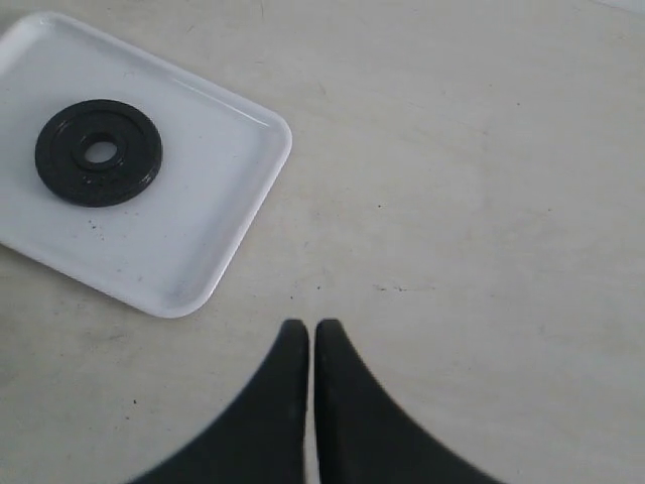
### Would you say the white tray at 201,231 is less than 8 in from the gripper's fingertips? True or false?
False

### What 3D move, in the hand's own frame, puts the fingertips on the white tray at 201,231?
3.5 in left, 2.7 in down, 10.1 in forward

